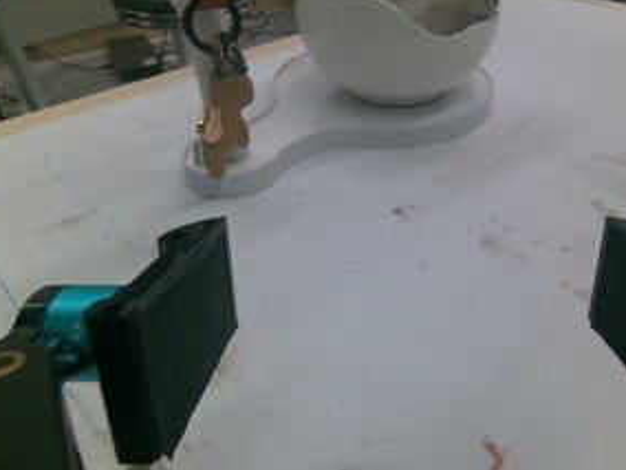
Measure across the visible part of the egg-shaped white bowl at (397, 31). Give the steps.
Real size ≈ 12.2 cm
Edge pixels: (303, 40), (492, 40)
Size in pixels = 492 - 303 = 189 px
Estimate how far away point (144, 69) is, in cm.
194.1
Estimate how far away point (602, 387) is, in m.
0.183
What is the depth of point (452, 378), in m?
0.185
